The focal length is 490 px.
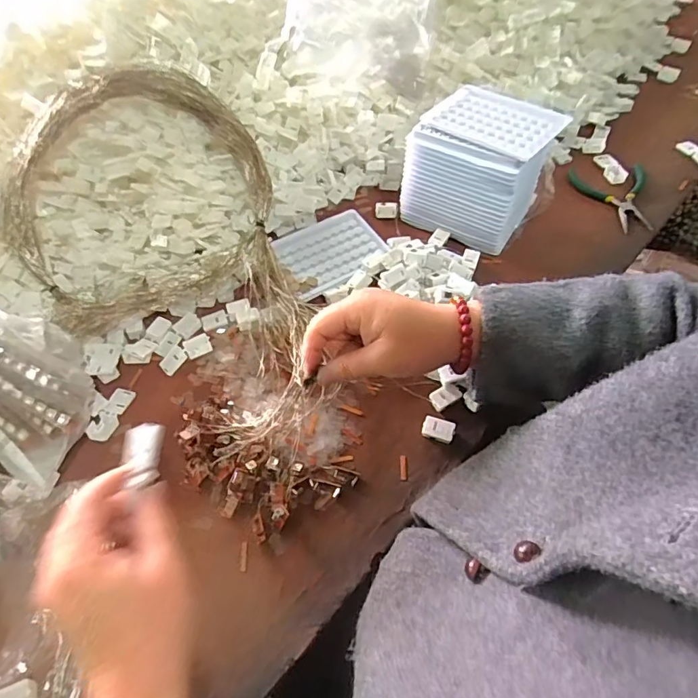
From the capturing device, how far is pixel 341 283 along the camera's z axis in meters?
0.544

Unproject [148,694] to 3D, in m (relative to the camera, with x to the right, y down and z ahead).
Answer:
(-0.099, 0.170, 0.241)

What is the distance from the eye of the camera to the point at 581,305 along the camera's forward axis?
35.3cm

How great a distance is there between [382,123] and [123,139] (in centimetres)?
32.6

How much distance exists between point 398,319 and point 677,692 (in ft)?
0.779

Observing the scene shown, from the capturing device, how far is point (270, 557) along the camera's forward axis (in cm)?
39.0

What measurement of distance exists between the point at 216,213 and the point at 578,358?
1.370ft

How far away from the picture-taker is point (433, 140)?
1.723 feet

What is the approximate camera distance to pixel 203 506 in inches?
16.40

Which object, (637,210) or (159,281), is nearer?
(159,281)

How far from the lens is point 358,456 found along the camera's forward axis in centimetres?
43.8

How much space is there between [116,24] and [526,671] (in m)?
0.794

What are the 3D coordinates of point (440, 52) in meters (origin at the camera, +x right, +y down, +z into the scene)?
(0.134, -0.434, 0.716)

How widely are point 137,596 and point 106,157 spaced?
0.499 metres

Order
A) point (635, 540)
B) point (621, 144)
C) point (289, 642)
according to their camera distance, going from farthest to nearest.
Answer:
point (621, 144) > point (289, 642) > point (635, 540)

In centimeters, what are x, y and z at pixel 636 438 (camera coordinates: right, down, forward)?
(15.0, 4.7, 25.5)

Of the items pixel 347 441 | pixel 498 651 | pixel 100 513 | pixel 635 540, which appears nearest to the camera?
pixel 635 540

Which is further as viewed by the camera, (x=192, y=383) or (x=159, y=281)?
(x=159, y=281)

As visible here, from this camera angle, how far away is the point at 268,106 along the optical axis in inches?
25.27

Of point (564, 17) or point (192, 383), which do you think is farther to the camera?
point (564, 17)

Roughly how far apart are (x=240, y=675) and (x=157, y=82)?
61.1 centimetres

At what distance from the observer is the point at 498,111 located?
543 mm

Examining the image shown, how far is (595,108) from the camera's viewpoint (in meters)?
0.743
